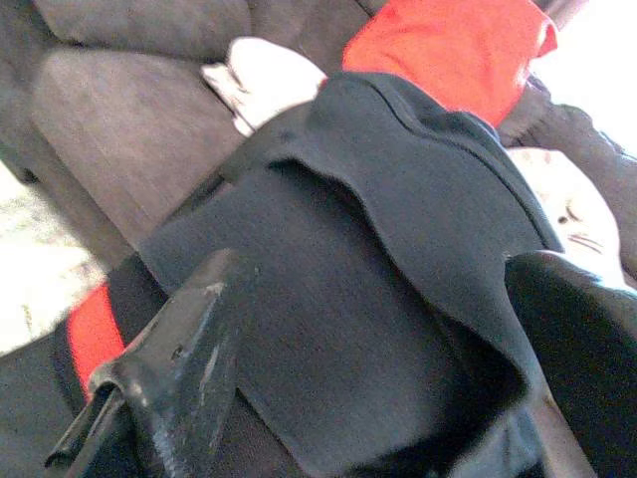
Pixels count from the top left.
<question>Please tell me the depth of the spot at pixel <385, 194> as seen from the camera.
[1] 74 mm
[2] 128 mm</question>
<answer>2</answer>
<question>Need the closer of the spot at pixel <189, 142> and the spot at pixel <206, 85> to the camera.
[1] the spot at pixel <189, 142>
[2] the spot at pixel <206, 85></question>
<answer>1</answer>
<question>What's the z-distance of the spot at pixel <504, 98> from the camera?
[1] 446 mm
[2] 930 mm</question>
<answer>2</answer>
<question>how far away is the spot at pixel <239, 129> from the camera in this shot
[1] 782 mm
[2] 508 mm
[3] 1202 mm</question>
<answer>1</answer>
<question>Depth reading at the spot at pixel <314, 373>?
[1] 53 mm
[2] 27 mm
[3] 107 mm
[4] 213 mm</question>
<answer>3</answer>
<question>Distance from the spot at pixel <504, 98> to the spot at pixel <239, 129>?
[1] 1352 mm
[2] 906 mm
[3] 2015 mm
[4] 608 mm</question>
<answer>4</answer>
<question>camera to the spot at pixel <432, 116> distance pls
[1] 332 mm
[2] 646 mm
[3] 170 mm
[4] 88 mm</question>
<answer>3</answer>
